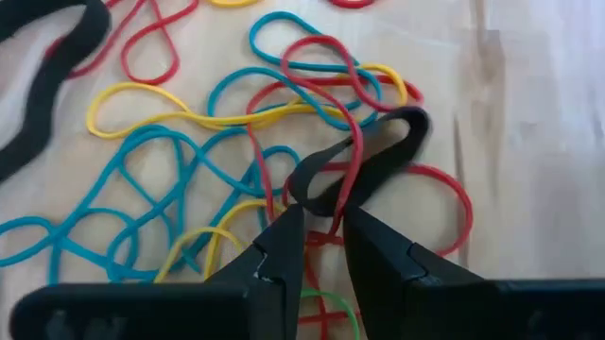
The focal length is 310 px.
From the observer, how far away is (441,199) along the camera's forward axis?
118 mm

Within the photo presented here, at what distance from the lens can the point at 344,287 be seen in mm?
109

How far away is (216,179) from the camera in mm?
128

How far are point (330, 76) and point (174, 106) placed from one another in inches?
2.93

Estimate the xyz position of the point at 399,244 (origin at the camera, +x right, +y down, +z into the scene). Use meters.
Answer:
(0.024, 0.019, 0.076)

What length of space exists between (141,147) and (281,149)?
2.51 inches

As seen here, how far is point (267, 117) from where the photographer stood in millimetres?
133

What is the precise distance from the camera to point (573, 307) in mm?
36

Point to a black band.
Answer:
(379, 161)

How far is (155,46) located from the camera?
0.527 feet

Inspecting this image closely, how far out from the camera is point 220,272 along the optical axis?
6.2 cm

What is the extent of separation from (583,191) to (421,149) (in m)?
0.060

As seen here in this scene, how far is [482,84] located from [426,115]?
1.37 inches

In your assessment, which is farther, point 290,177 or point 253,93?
point 253,93

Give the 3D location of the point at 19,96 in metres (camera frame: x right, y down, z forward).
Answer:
(-0.143, -0.036, 0.156)

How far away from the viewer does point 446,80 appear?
139 millimetres
